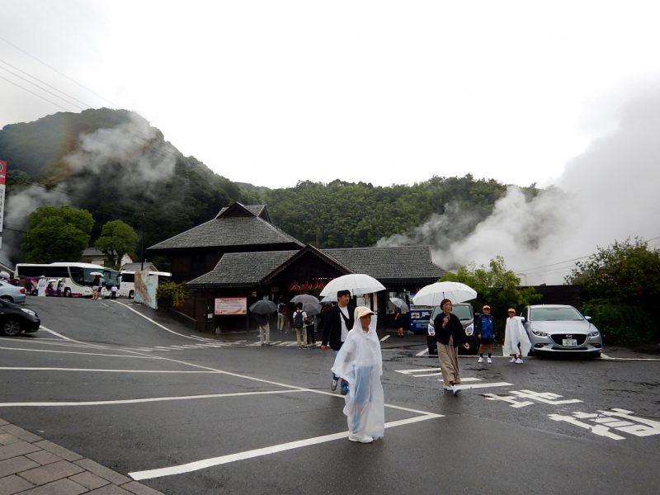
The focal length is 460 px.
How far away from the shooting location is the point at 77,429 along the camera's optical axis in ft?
17.8

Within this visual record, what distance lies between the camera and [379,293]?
28.5 metres

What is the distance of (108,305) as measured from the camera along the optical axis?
31016 mm

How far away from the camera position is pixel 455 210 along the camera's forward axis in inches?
2483

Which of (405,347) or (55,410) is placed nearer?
(55,410)

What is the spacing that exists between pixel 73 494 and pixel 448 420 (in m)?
4.56

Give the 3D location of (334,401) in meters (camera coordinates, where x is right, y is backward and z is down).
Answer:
(0.07, -7.60, 2.52)

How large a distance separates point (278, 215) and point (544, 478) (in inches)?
2702

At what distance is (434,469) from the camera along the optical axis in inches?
173

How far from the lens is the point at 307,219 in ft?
229

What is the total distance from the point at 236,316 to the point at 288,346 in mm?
9176

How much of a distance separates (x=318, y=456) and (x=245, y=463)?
74cm

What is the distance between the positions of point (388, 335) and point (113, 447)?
21051 mm

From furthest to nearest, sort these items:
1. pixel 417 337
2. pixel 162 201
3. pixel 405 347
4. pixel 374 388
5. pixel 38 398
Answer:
1. pixel 162 201
2. pixel 417 337
3. pixel 405 347
4. pixel 38 398
5. pixel 374 388

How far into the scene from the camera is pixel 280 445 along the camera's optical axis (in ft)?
16.6

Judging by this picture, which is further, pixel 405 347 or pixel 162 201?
pixel 162 201

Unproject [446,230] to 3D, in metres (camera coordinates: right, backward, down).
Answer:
(15.40, -61.16, -2.23)

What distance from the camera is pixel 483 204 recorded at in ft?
200

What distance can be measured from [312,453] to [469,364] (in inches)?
347

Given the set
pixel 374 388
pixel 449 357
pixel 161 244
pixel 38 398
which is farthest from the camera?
pixel 161 244

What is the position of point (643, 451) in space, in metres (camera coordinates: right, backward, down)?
(3.40, -5.04, 2.22)

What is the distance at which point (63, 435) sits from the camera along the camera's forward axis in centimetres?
519

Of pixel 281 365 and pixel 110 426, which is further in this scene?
pixel 281 365
